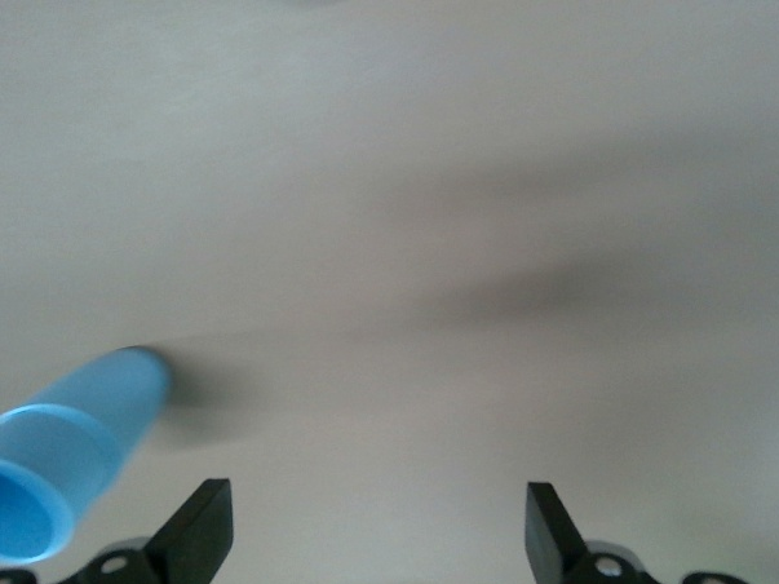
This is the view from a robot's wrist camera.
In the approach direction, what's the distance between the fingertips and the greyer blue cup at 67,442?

13.4cm

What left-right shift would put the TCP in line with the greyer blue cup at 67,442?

Left 19.9cm

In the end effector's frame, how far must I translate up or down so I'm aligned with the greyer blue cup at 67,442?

Down 3.5cm

